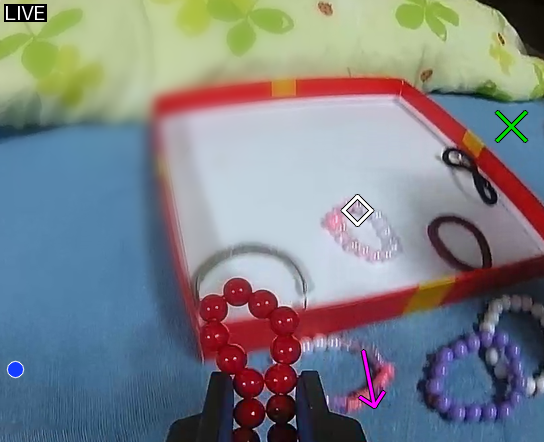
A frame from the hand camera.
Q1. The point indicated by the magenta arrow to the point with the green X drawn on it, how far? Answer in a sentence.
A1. It comes to 42.8 cm.

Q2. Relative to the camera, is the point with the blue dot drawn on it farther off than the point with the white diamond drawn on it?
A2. No.

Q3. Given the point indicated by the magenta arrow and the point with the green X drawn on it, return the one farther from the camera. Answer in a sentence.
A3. The point with the green X drawn on it sits farther back.

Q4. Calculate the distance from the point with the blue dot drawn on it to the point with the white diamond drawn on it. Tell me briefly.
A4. approx 23.9 cm

